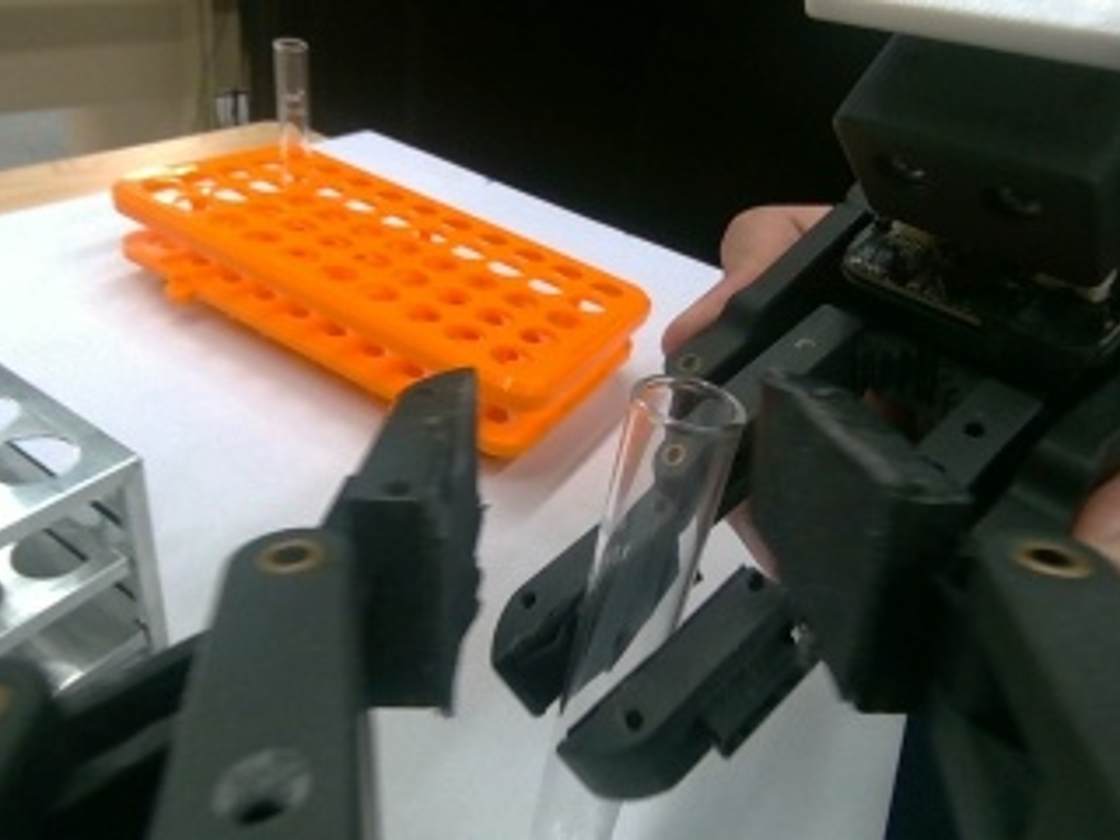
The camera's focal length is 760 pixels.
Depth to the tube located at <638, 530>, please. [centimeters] 10.7
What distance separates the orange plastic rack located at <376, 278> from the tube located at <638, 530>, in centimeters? 25.4
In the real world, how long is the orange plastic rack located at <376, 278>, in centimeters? 24.7
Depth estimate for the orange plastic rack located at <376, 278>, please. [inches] 13.1
